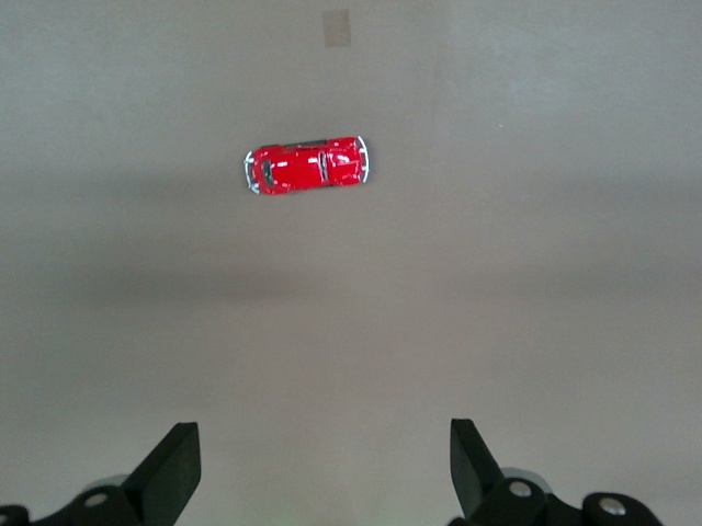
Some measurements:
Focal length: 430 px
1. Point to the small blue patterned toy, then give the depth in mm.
Small blue patterned toy not found.
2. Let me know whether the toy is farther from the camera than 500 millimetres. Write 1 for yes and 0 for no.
0
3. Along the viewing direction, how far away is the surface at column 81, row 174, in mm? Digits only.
412
